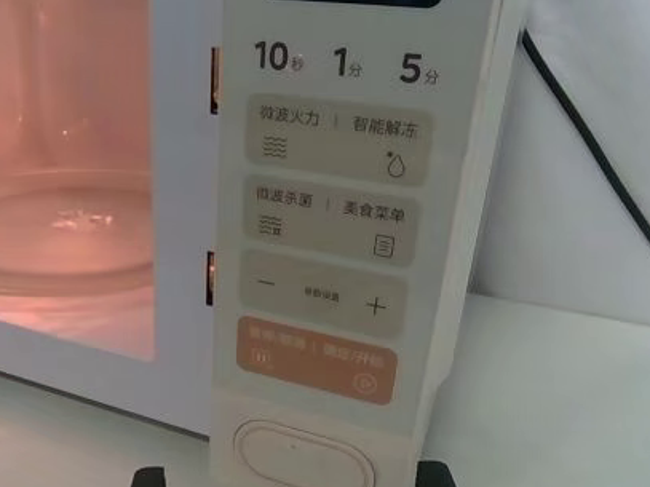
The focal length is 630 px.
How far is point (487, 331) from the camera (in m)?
0.438
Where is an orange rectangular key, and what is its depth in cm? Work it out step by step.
Location: (313, 364)
Opposite edges: (237, 342), (394, 379)
Size in pixels = sqrt((394 - 237)^2 + (379 - 342)^2) = 161 px
Real size ≈ 5.8 cm
Distance from the camera = focal length * real size / size in pixels = 630 * 5.8 / 161 = 22.7 cm
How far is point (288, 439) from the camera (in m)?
0.243
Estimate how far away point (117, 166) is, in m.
0.546
